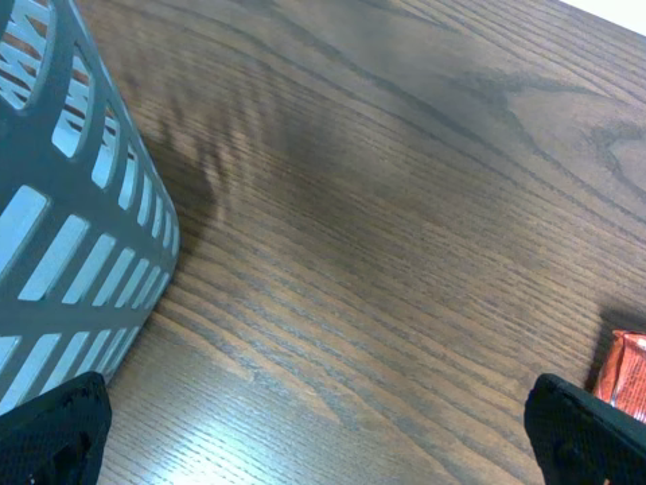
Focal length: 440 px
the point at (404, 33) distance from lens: 13 inches.
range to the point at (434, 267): 11 inches.
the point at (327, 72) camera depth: 12 inches.
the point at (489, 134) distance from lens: 12 inches.
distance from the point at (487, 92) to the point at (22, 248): 12 inches.
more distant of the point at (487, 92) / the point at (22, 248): The point at (487, 92).
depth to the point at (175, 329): 10 inches.
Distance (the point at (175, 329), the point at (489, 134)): 10 inches.
